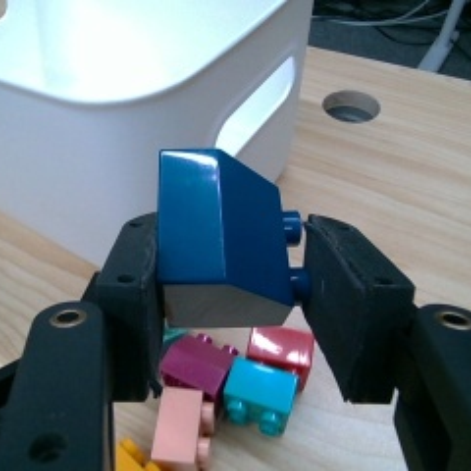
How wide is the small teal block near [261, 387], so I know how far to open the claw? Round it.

3 cm wide.

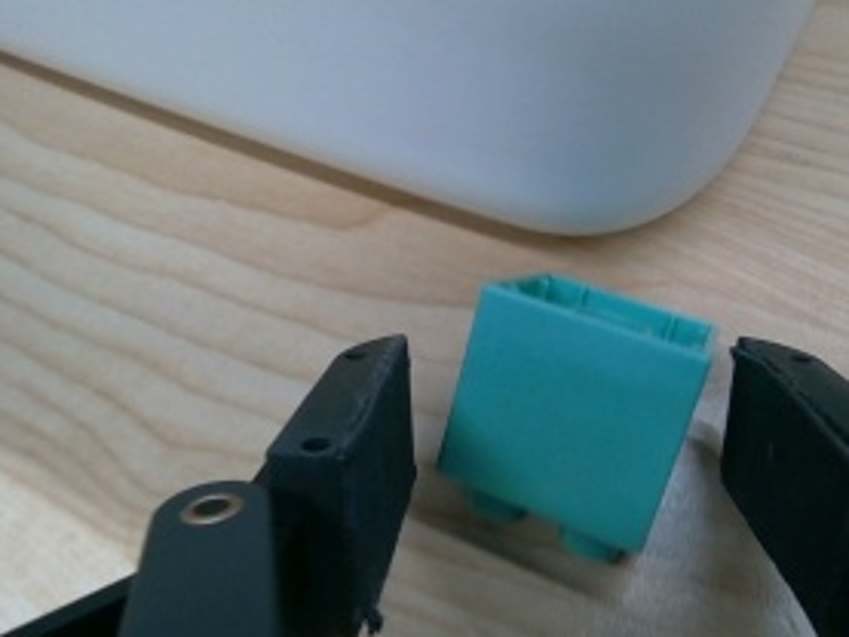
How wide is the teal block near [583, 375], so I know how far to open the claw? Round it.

3 cm wide.

